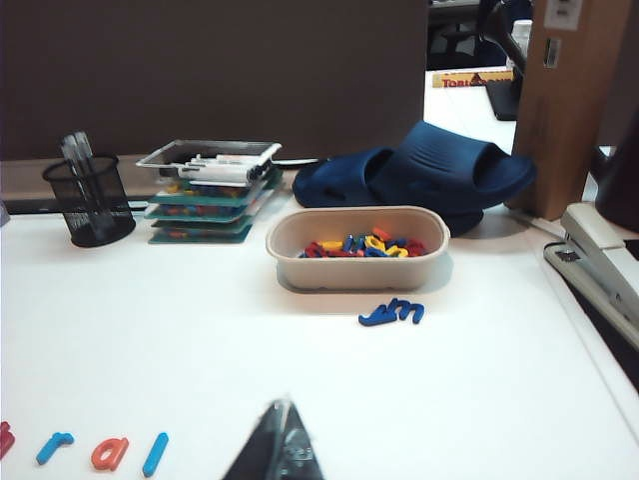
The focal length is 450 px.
**Question:** x, y, z in mm of the stapler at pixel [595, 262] relative to the camera (x right, y down, z forward)?
**Answer:** (252, 22, 426)

